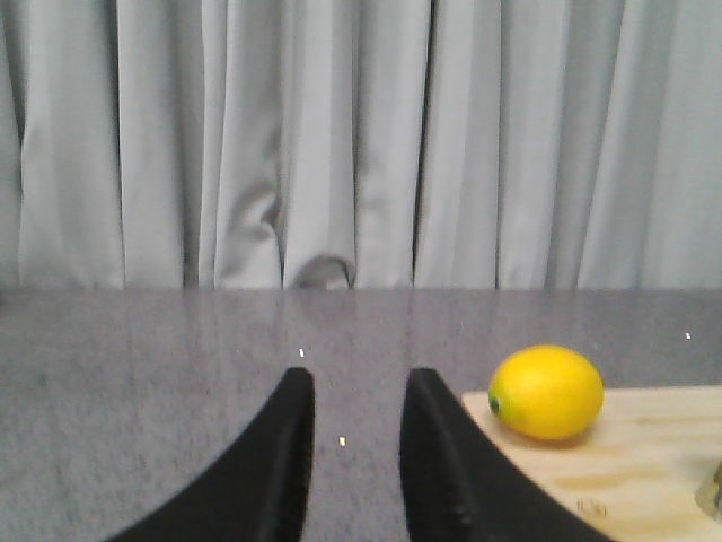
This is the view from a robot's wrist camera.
The distance between the lens and pixel column 419, row 75 is 0.699 m.
The distance between the lens and pixel column 384, row 172 is 0.740 m.
The Euclidean distance from pixel column 419, row 75 to pixel column 84, row 81 measures 0.399 m.
The distance from the camera to pixel column 84, row 81 is 0.655 m.
The distance from the camera to pixel column 322, row 289 exceeds that to pixel column 419, row 446 by 0.660 m.
From the viewpoint of this photo, pixel column 258, row 375 is 0.522 m away.
